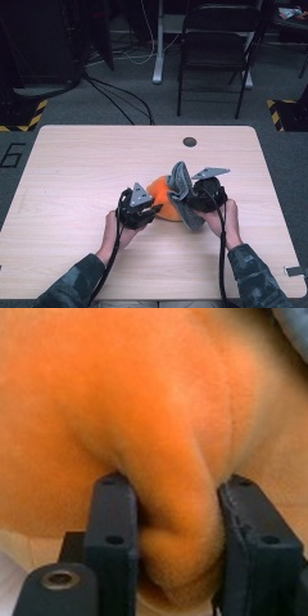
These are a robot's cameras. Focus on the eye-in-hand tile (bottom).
### Please tell me the depth of the orange plush toy seen at [129, 393] as seen from the camera. Use cm.
8.6

### How far does pixel [205, 349] lie from the point of view of this shot, in cm?
9.1

### I want to know how far pixel [123, 389] is from the camera. Use cm.
8.7

### I want to know how far the orange plush toy seen at [129, 393] is from pixel [298, 484]. Use cm.
4.7

### what is distance between pixel [123, 389] and pixel [279, 562]
Use cm.
4.2

### Pixel [298, 484] is less than 6 cm from camera, true?
No.

### Depth to pixel [11, 439], please. Use cm.
9.4

### I want to know how far pixel [294, 566] is from the camera. Use cm.
7.4

